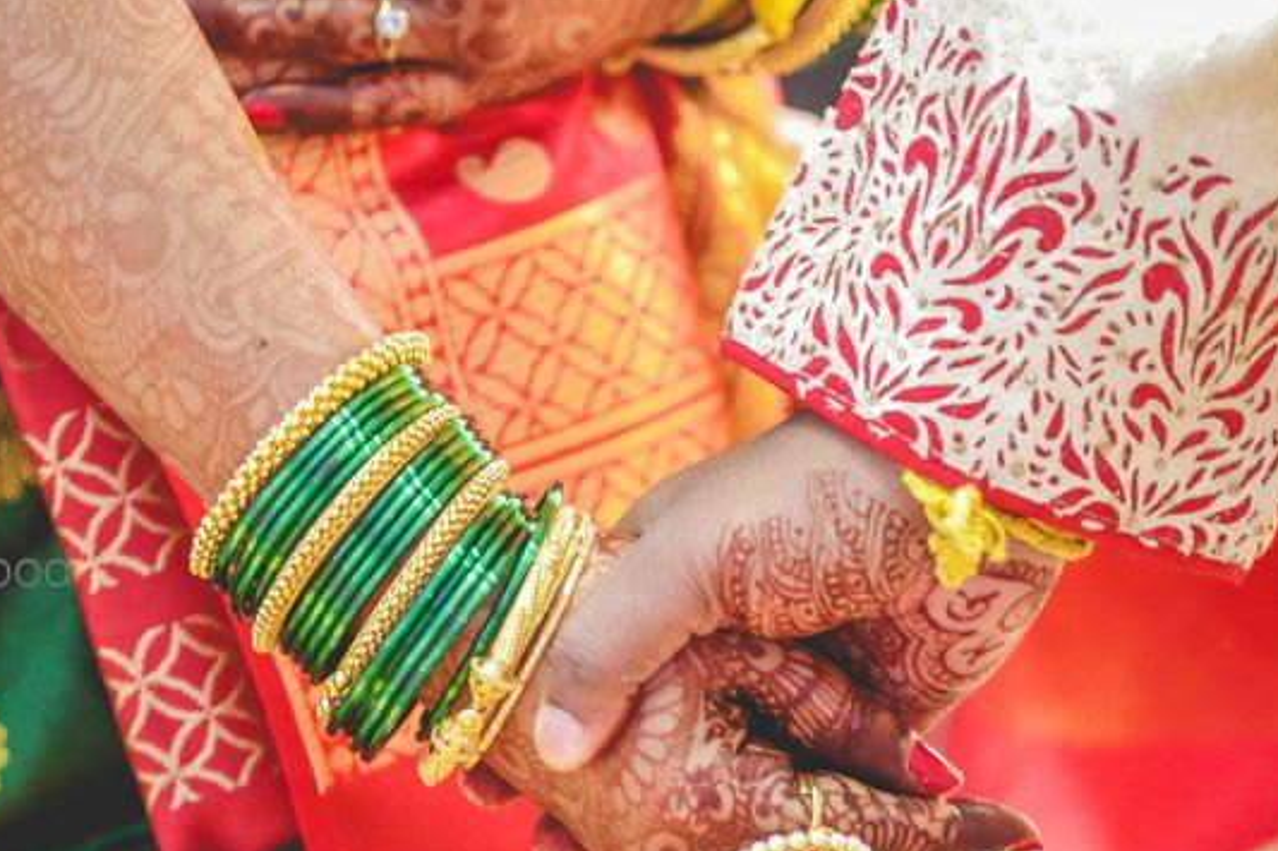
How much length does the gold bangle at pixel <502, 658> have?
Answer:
2.6 in
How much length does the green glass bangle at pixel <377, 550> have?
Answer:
2.4 in
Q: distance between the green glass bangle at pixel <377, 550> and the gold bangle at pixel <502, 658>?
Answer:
1.3 in
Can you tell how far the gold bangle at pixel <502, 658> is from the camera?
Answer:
29.6 in
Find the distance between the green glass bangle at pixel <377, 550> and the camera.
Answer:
29.6 in
